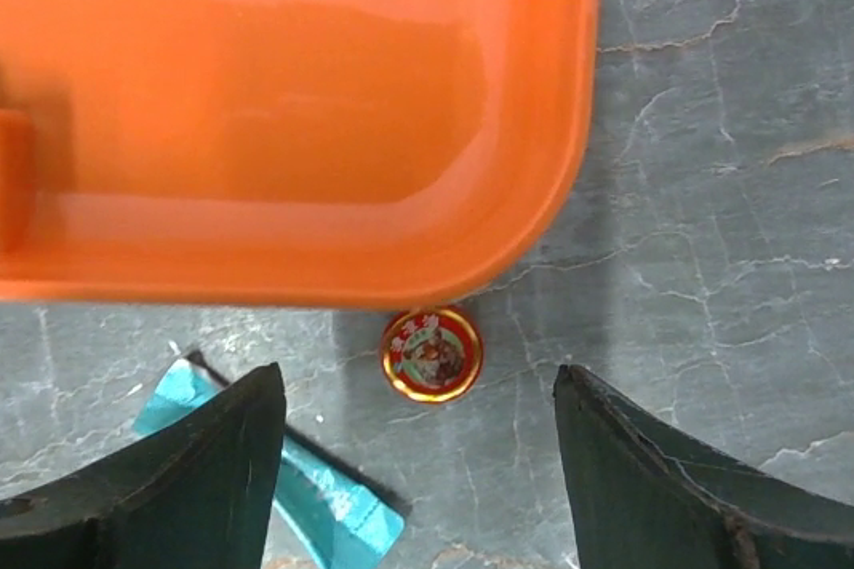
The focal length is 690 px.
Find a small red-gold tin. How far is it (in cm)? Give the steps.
Location: (432, 354)
Endpoints: (381, 364), (482, 348)
Apparent size = √((482 − 381)² + (364 − 348)²) = 102 px
True size ≈ 2.6 cm
Depth = focal length × true size ÷ apparent size = 690 × 2.6 ÷ 102 = 17.6 cm
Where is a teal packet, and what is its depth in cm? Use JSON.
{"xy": [303, 478], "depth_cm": 18.1}
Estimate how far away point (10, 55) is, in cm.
9.0
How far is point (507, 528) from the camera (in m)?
0.185
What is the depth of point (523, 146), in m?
0.091
